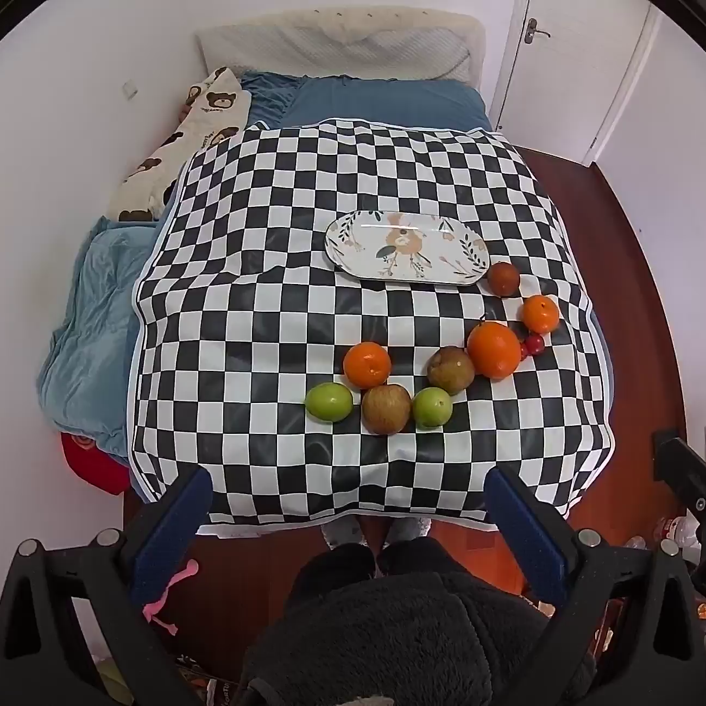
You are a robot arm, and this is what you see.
What would you say the width of the green apple seen at (432, 405) is? No need to be exact. Use a full sentence. -> A grasp on the green apple seen at (432, 405) requires a jaw opening of about 5 centimetres.
Measure how far the floral oval plate seen at (369, 244) and the green apple seen at (432, 405) are from each other. No need to be exact. Use a full sentence. -> The straight-line distance between the floral oval plate seen at (369, 244) and the green apple seen at (432, 405) is 29 centimetres.
which is nearer, the green apple seen at (432, 405) or the floral oval plate
Use a full sentence. -> Of the green apple seen at (432, 405) and the floral oval plate, the camera is closer to the green apple.
Could you tell me the width of the round orange seen at (366, 361)? No need to be exact. Use a full sentence. -> The round orange seen at (366, 361) is roughly 6 centimetres across.
How far into the scene is the black-and-white chequered cloth, counting from the camera? No need to be exact. Use a full sentence. -> Measured from the camera, the black-and-white chequered cloth is 45 centimetres away.
